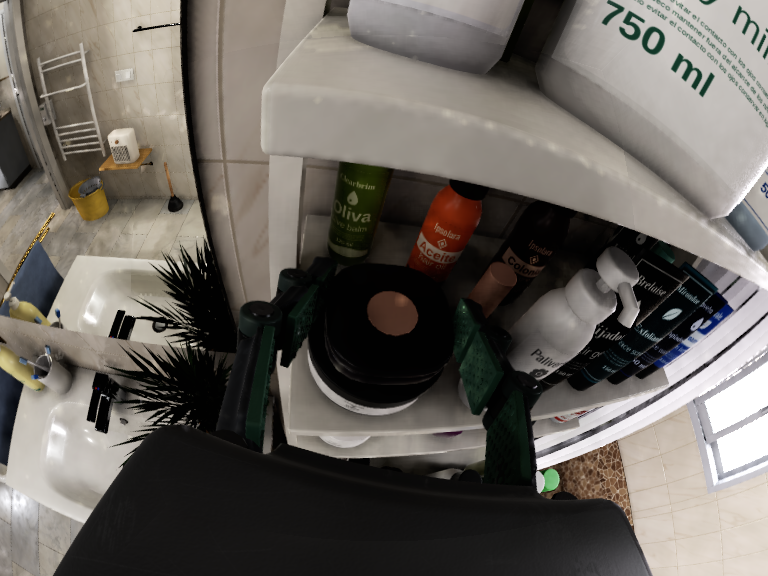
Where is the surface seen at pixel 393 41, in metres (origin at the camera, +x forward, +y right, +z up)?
(0.066, 0.002, 0.063)

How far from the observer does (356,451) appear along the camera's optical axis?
343 millimetres

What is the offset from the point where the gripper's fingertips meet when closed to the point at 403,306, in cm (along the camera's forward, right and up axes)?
(1.0, 0.6, 0.2)

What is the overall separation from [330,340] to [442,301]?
0.232ft

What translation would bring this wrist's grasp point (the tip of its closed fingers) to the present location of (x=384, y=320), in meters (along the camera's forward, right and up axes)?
(0.002, -0.005, -0.005)

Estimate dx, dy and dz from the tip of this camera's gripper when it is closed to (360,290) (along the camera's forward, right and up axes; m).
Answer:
(0.010, -0.019, 0.011)

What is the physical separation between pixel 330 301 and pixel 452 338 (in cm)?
7.0

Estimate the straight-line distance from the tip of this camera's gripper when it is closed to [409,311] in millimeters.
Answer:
12

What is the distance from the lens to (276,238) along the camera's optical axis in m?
0.19

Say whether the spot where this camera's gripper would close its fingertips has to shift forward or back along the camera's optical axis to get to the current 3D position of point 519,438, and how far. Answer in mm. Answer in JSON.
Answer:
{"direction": "back", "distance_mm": 86}

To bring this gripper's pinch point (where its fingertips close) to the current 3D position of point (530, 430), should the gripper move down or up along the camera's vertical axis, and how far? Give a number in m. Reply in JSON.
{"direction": "down", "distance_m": 0.033}

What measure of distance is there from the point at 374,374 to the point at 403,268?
71mm

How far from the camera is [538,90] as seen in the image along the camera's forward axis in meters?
0.09

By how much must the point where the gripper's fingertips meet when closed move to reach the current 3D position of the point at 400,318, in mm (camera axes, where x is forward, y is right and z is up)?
(5, 4, -4)

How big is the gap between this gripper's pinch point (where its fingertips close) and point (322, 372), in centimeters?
5.3

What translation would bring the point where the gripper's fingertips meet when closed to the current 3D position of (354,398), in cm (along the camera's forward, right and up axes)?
(0.2, -2.2, -4.9)

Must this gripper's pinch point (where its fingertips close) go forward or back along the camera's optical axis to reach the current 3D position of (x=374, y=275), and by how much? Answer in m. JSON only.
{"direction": "forward", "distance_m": 0.019}

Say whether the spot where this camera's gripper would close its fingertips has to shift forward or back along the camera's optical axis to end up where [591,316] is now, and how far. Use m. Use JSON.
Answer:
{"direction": "back", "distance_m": 0.047}

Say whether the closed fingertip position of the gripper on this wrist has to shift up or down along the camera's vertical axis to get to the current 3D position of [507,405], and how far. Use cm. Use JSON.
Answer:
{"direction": "down", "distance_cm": 3.1}

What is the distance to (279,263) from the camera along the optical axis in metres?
0.20
